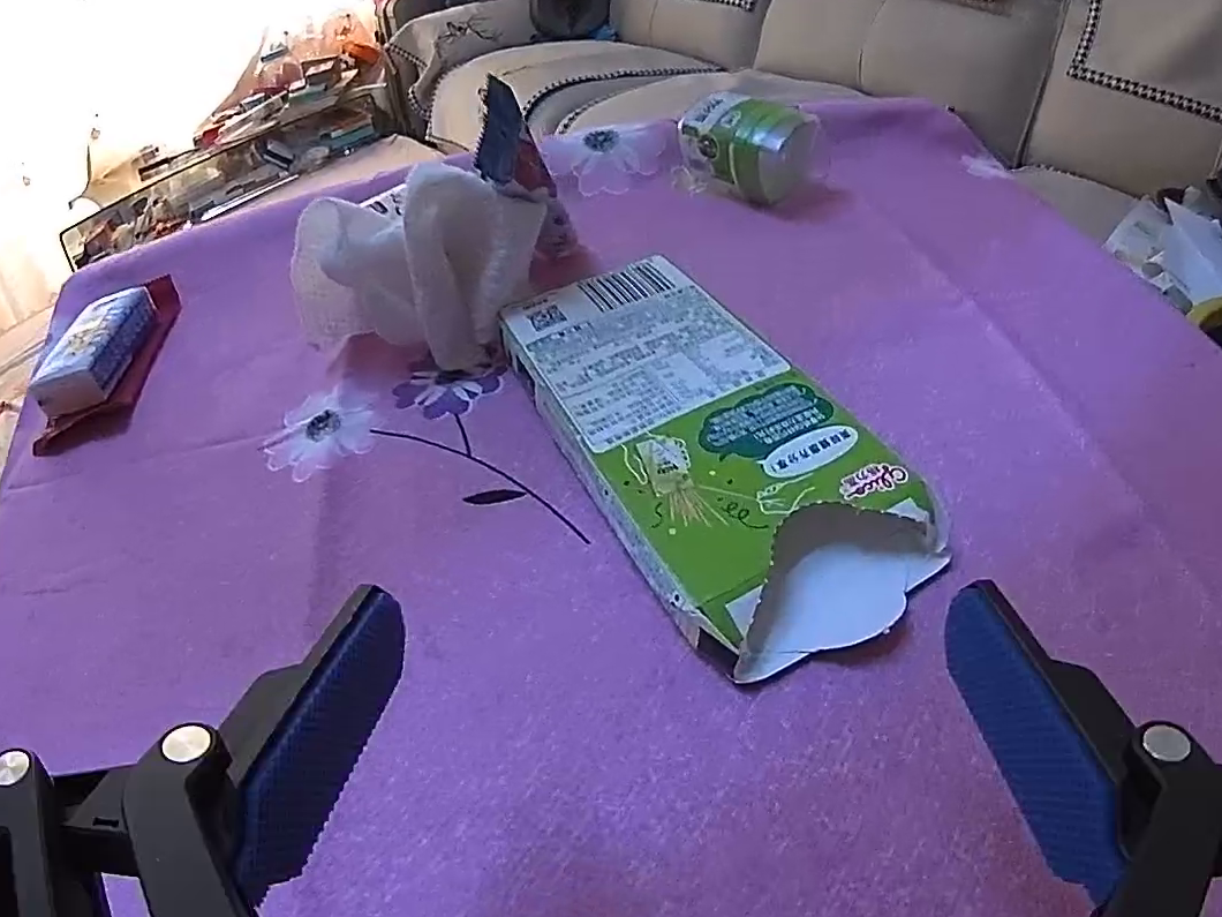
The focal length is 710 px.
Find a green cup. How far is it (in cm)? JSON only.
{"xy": [748, 142], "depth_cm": 35.1}
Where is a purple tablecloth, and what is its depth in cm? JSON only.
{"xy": [558, 857], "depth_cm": 14.0}
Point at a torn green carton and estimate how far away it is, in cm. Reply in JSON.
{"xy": [708, 442], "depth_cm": 21.1}
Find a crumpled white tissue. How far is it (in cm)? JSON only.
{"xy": [420, 269], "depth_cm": 25.4}
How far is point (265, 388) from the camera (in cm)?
28.5
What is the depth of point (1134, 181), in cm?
97.6
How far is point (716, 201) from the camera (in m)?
0.38
